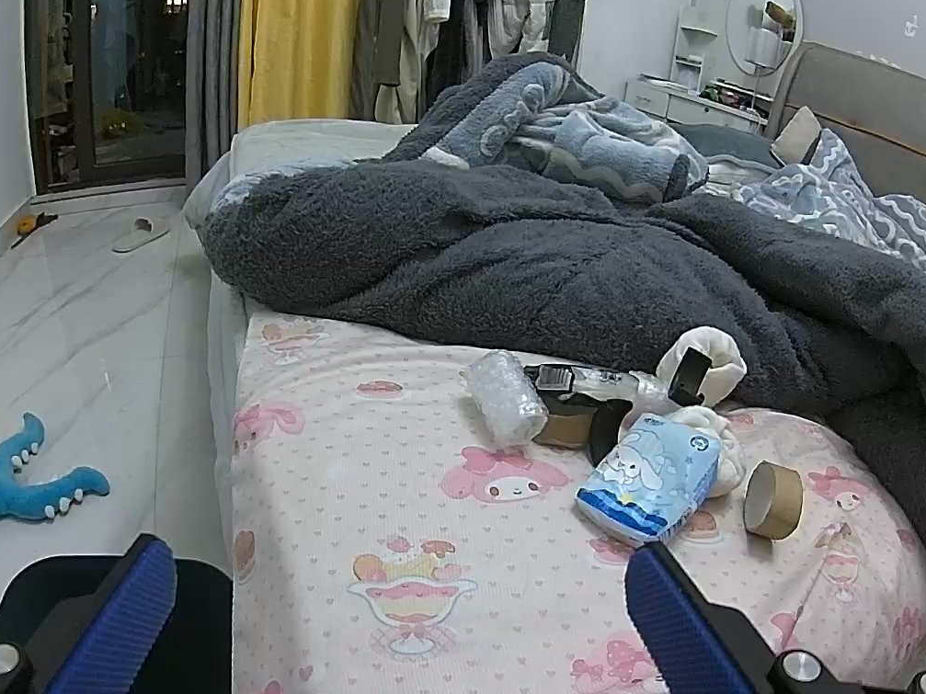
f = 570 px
> Which side of centre would the cardboard tape core near (774, 500) appear on in a copy of this photo wrongly mirrored left-to-right once, right or left?
left
> After an up-down flip of the picture, where would the bubble-wrap roll near (502, 395) sit relative to the blue tissue pack near (647, 478): left or right?
left
> Tap the bubble-wrap roll near (502, 395) on its right side, camera view. Does the bubble-wrap roll near (502, 395) end up farther or closer, relative to the blue tissue pack near (647, 478)?
farther
